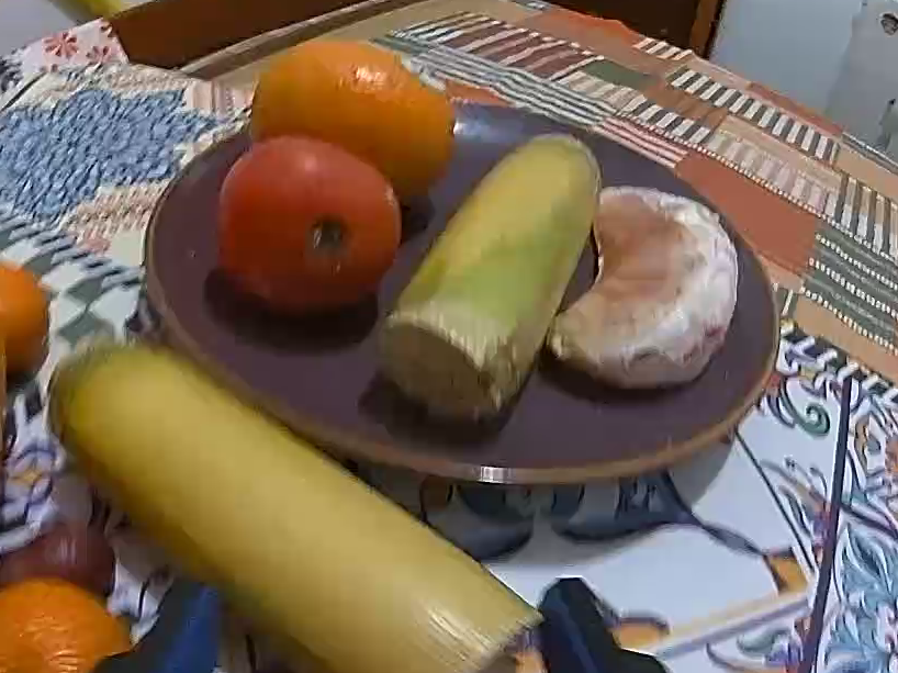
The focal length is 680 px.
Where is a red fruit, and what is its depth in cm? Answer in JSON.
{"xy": [304, 216], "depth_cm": 15.6}
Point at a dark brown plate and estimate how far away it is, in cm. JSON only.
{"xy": [311, 374], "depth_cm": 16.8}
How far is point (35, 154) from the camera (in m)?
0.275
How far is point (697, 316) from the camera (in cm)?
16.0
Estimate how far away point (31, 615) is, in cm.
10.1
